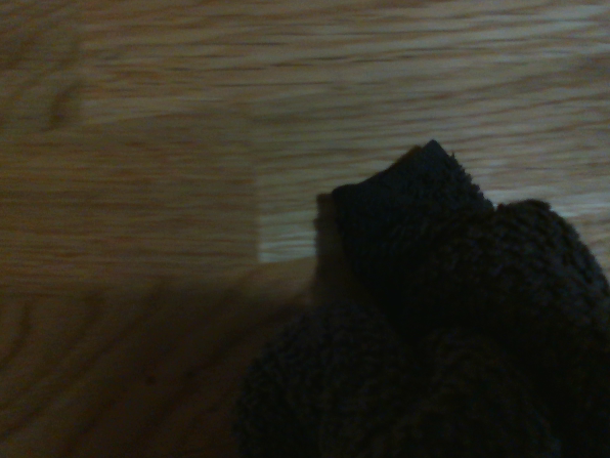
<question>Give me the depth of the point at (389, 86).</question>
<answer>I'd say 18.4 centimeters.</answer>
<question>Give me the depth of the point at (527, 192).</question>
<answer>I'd say 18.1 centimeters.</answer>
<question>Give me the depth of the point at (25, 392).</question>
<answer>I'd say 17.1 centimeters.</answer>
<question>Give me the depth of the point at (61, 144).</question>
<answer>I'd say 17.9 centimeters.</answer>
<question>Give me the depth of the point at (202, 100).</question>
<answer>I'd say 18.2 centimeters.</answer>
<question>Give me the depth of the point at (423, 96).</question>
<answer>I'd say 18.4 centimeters.</answer>
